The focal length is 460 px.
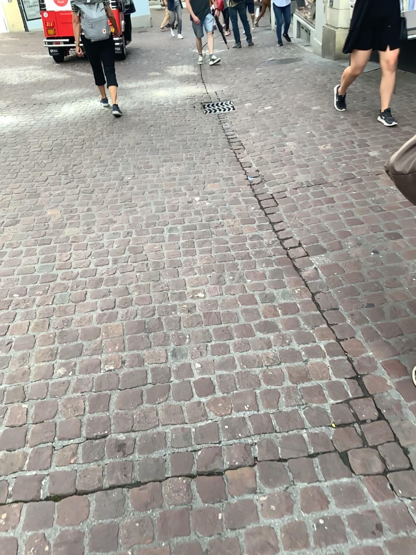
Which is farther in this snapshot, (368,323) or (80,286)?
(80,286)

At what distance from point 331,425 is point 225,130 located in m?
3.70

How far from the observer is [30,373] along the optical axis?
198 cm

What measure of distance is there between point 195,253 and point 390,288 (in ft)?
3.62

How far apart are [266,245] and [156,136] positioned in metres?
2.45

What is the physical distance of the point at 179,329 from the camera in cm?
218

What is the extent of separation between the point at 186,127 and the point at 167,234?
2.35 m

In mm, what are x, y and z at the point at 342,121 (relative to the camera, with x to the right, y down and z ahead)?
(1348, -1494, 4574)

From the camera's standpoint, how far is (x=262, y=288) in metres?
2.43

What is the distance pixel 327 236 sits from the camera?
279cm

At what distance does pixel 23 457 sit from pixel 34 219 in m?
1.99

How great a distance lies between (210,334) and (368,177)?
1.97 m

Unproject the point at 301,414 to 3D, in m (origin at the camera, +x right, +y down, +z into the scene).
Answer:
(0.36, 0.54, 1.74)

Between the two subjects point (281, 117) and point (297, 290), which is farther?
point (281, 117)

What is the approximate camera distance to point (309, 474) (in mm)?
1525

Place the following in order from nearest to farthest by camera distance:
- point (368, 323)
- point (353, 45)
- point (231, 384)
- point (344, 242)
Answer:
point (231, 384)
point (368, 323)
point (344, 242)
point (353, 45)

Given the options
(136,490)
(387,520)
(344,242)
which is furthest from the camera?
(344,242)

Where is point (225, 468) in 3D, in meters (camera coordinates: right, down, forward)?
(0.06, 0.67, 1.56)

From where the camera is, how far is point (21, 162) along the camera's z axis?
13.8 feet

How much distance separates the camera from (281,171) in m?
3.67

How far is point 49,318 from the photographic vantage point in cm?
229

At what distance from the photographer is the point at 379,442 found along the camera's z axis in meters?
1.62
